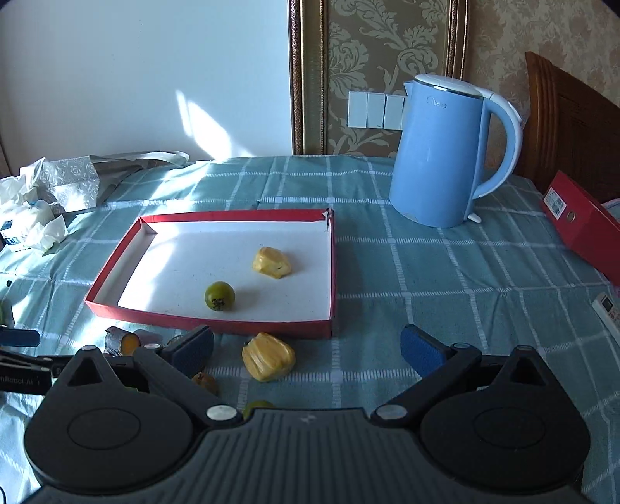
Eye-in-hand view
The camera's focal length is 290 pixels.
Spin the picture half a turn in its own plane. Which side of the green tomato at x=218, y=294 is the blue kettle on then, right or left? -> left
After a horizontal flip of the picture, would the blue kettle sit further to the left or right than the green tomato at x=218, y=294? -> left
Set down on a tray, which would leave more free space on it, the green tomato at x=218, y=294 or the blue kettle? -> the green tomato
